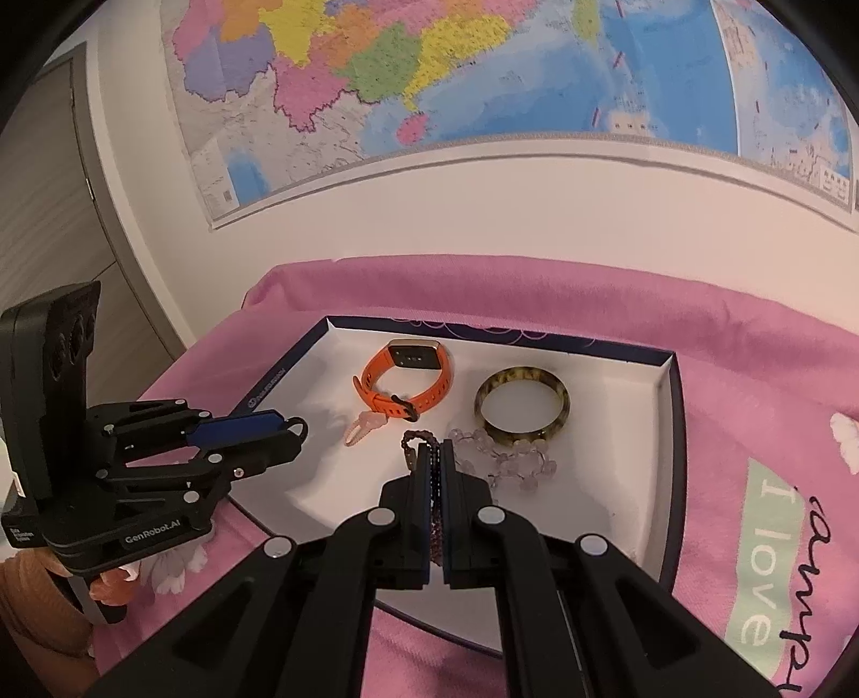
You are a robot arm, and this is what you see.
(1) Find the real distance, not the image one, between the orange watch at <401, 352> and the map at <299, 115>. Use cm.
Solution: ~31.1 centimeters
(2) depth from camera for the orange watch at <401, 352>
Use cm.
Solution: Roughly 25.4 centimeters from the viewpoint.
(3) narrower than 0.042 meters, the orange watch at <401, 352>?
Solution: No
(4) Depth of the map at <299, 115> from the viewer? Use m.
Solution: 0.273 meters, roughly.
